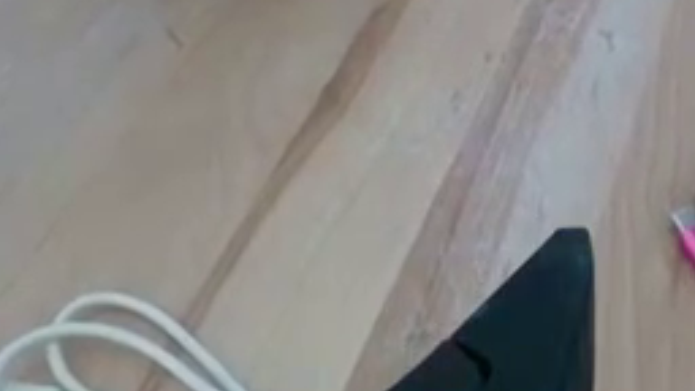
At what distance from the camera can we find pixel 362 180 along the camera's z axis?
0.859ft

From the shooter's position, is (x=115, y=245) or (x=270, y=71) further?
(x=270, y=71)

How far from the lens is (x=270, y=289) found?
247mm

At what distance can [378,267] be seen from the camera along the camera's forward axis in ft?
0.807

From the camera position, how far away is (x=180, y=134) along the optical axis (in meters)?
0.279

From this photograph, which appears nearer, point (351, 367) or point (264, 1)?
point (351, 367)

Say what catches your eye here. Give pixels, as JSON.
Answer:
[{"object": "cream cord", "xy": [120, 381]}]

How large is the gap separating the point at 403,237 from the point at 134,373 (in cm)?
7.4

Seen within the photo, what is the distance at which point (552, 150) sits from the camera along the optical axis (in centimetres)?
25.9

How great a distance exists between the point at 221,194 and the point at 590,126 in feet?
0.360

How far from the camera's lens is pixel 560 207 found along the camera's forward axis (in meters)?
0.248

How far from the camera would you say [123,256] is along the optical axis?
258 millimetres

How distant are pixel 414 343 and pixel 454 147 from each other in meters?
0.062

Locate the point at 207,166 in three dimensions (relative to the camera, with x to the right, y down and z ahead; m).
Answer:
(-0.039, -0.009, 0.271)

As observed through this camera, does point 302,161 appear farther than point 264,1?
No

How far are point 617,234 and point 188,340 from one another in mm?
116

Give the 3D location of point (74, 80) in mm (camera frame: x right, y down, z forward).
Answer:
(-82, -37, 295)

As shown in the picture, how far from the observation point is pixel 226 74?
28.9cm
